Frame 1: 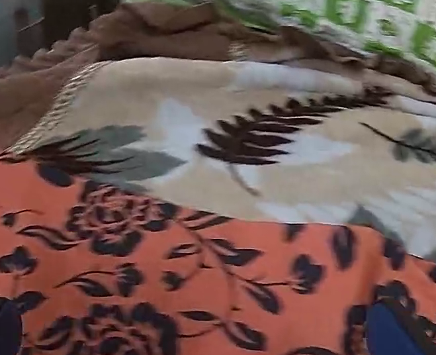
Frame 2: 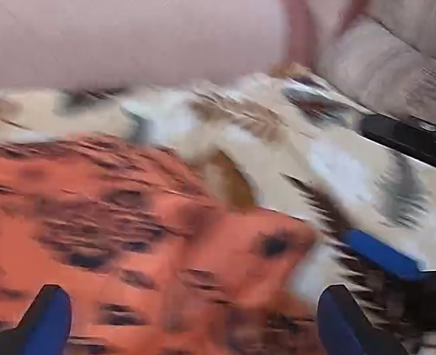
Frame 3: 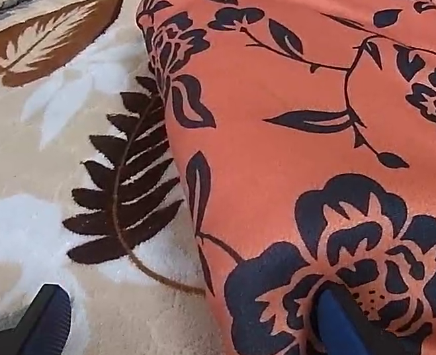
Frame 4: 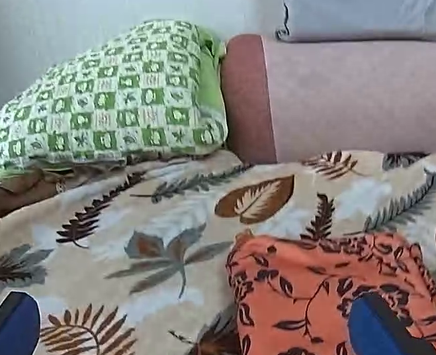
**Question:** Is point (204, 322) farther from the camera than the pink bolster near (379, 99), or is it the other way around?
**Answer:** the pink bolster near (379, 99)

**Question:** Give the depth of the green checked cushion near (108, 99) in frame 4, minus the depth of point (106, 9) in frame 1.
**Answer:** -6.6 inches

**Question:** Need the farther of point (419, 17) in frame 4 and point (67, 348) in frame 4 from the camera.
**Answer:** point (419, 17) in frame 4

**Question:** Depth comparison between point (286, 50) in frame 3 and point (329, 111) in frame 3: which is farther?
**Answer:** point (286, 50) in frame 3

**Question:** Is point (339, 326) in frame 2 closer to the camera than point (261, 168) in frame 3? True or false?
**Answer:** true

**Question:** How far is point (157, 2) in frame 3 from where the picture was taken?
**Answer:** 8.5 inches

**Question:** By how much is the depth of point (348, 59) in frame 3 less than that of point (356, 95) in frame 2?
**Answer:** 19.8 inches

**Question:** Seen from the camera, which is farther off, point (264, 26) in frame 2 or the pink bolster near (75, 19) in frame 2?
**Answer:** point (264, 26) in frame 2

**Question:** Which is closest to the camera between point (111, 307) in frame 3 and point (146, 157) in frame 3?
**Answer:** point (111, 307) in frame 3

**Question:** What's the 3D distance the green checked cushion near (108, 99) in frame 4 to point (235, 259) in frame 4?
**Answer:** 16.9 inches

